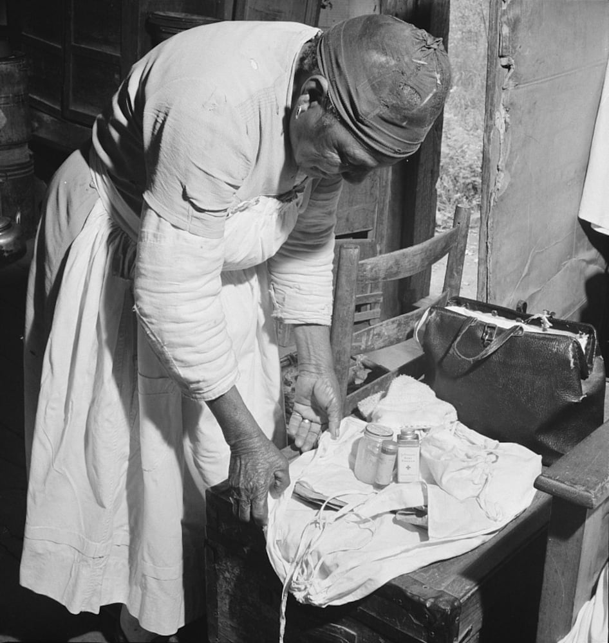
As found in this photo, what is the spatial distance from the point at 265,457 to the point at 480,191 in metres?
2.26

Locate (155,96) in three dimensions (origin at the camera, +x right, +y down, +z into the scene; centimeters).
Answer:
(-31, -47, 171)

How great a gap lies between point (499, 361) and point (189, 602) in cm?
120

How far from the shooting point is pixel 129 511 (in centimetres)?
231

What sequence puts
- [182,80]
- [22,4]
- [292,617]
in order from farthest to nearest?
1. [22,4]
2. [292,617]
3. [182,80]

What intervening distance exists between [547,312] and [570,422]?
427 mm

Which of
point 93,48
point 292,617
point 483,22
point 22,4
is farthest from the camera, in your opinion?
point 22,4

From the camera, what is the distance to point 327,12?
407 cm

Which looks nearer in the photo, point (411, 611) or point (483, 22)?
point (411, 611)

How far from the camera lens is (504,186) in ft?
12.5

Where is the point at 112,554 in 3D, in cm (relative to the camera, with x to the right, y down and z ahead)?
(-54, 66, 233)

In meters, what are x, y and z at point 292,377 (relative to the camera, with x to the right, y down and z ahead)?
(-0.05, 0.24, 3.56)

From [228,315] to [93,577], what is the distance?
841mm

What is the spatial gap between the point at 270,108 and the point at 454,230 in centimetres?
141

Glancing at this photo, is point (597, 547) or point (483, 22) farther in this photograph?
point (483, 22)

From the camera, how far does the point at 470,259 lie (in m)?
3.91

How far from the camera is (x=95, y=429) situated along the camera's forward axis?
2154mm

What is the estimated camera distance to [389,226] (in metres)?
4.53

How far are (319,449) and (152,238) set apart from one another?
0.84 metres

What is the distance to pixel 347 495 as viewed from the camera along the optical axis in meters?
2.06

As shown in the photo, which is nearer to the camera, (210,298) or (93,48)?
(210,298)

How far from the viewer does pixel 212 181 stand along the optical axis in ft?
5.53

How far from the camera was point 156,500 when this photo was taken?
2182 mm
